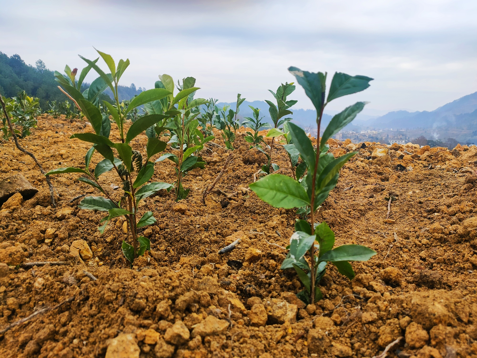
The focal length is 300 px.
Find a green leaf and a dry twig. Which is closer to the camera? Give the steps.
Green leaf: pixel (280, 191), depth ≈ 35.6 cm
Dry twig: pixel (216, 180), depth ≈ 68.8 cm
Comparison: 35.6 < 68.8
Answer: green leaf
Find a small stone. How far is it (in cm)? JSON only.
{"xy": [209, 327], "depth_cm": 31.3}
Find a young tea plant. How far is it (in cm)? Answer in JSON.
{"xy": [316, 185], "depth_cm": 35.7}
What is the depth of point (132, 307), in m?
0.331
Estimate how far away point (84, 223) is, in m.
0.550
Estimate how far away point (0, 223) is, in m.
0.502
